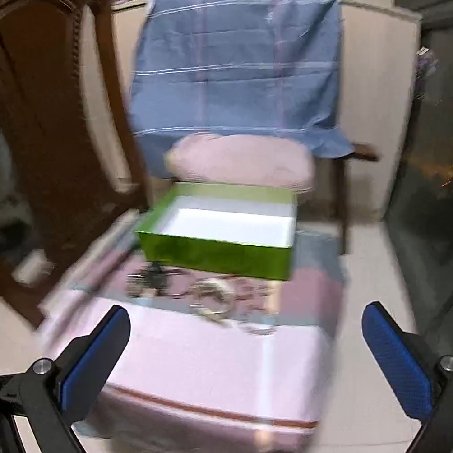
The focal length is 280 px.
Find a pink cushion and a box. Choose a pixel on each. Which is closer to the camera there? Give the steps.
Pink cushion: at (260, 161), depth ≈ 72.7 cm
Box: at (215, 228), depth ≈ 60.3 cm
Compare the depths: 60.3 < 72.7
Closer: box
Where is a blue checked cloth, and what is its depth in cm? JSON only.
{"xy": [233, 55], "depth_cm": 104.9}
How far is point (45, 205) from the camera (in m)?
0.337
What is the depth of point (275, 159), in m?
0.752
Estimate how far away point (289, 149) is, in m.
0.829
